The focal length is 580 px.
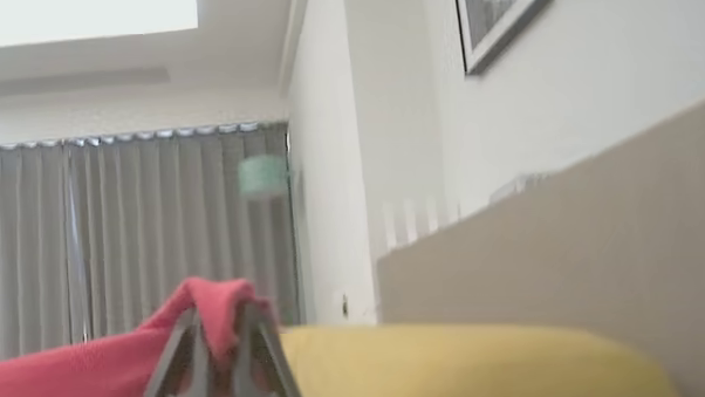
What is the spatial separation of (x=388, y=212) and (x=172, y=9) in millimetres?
1926

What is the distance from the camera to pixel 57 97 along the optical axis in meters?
3.832

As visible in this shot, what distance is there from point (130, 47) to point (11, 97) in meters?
1.097

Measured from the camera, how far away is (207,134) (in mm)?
4018

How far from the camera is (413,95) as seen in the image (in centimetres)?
214.5

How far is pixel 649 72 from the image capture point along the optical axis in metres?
1.152

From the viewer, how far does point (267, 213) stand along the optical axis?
3.949 meters

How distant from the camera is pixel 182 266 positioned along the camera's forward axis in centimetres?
376.0

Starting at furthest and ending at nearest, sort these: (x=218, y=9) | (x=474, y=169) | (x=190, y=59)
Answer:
(x=190, y=59) → (x=218, y=9) → (x=474, y=169)

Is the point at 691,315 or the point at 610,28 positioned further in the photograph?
the point at 610,28

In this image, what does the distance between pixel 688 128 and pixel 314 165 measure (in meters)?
2.495

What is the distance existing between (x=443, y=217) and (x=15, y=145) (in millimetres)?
3147

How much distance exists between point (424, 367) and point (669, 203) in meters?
0.311

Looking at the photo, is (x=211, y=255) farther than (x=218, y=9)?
Yes

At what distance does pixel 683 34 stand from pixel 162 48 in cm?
303.0

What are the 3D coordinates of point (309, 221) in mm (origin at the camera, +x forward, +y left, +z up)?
(3372, 246, -134)

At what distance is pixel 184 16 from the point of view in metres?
3.252

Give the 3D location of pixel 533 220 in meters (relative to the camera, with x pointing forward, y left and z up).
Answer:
(0.976, -0.271, -0.039)

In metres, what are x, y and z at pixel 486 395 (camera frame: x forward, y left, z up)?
(0.580, -0.128, -0.191)

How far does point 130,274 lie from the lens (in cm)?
370.1

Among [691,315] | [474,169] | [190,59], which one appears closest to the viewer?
[691,315]

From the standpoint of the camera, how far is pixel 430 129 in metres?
2.124

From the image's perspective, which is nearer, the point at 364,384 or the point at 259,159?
the point at 364,384
